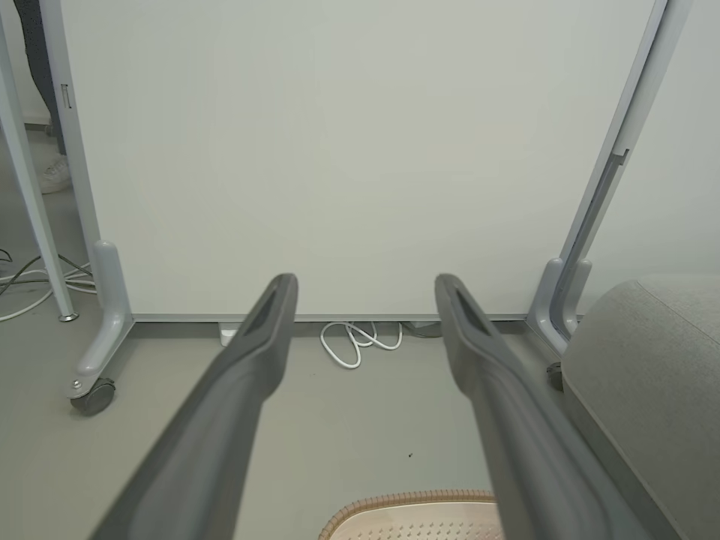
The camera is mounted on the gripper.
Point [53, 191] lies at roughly 60.6 inches from the camera.
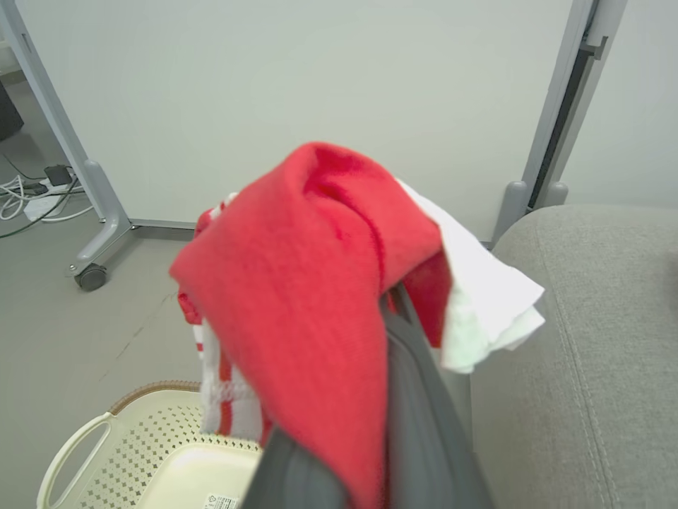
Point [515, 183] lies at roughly 25.9 inches from the camera.
